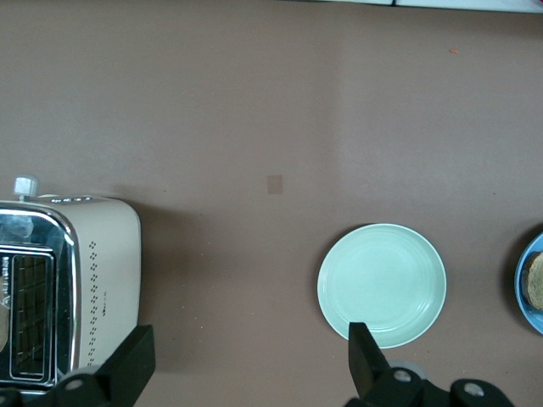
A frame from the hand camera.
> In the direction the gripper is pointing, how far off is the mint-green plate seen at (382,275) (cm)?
35cm
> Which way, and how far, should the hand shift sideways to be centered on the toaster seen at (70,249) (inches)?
8in left
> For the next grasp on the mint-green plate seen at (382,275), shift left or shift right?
right
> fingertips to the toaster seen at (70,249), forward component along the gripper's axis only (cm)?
19cm
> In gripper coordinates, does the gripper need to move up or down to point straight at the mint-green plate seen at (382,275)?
down
